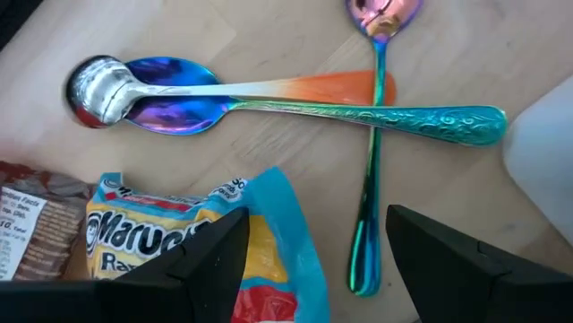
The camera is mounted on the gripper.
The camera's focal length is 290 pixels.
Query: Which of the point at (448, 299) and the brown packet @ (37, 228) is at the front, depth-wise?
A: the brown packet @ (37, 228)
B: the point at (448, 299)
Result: B
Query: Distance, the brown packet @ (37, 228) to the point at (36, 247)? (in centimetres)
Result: 1.1 cm.
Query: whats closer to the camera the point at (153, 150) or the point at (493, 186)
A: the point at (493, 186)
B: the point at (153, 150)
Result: A
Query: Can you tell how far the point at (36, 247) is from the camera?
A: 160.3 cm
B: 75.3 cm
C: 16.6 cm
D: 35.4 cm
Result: C
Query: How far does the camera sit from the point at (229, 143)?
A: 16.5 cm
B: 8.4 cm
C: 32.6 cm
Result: A
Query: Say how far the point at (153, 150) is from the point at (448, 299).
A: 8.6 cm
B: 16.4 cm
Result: B
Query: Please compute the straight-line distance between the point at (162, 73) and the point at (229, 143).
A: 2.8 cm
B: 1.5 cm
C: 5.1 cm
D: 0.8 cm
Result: C
